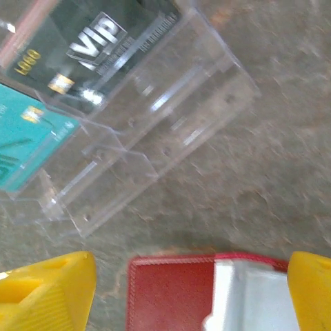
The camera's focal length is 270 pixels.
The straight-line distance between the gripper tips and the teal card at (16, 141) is 0.146 m.
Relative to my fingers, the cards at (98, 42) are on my left.
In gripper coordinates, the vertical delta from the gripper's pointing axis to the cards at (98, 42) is 0.068 m up.
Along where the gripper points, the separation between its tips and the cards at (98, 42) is 0.088 m.
